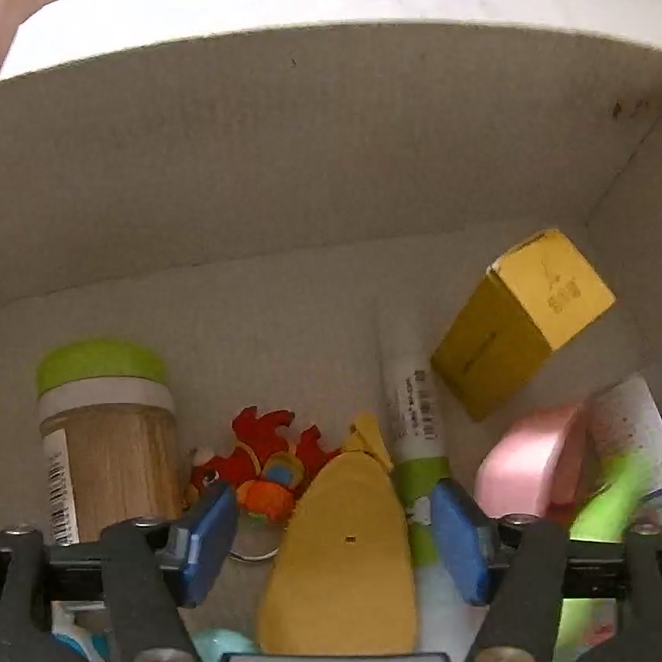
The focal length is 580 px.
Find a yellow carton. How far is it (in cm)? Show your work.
Pixel: (526, 318)
Opposite edges: (479, 282), (548, 359)
Size in pixels = √((548 - 479)² + (359 - 282)²) = 103 px
Actual size ≈ 2.9 cm
Distance from the camera = focal length × actual size / size in pixels = 580 × 2.9 / 103 = 16.3 cm
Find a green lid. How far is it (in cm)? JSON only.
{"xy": [101, 361], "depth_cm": 16.4}
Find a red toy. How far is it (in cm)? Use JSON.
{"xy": [263, 465], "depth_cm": 18.6}
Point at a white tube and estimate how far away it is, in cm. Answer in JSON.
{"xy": [414, 411], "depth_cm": 19.6}
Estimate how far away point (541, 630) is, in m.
0.065
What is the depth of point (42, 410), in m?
0.162
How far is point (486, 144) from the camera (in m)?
0.193
